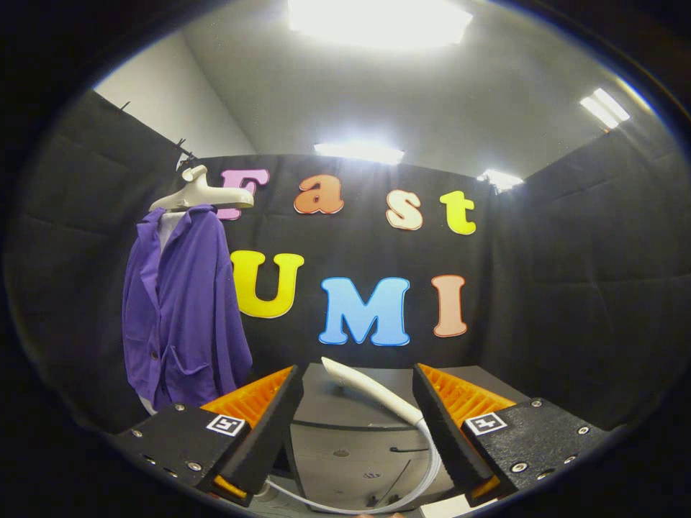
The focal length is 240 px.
### please estimate depth for the purple button-front jacket at pixel (183, 309)
Approximately 39.0cm

### Distance of the spot at (516, 333) from the lens?
Approximately 76.6cm

### Depth to the spot at (309, 334), please.
Approximately 85.9cm

### For this photo, is the spot at (307, 401) or the spot at (221, 152) closer to the camera?
The spot at (307, 401)

### The spot at (429, 210) — depth?
Approximately 106.4cm

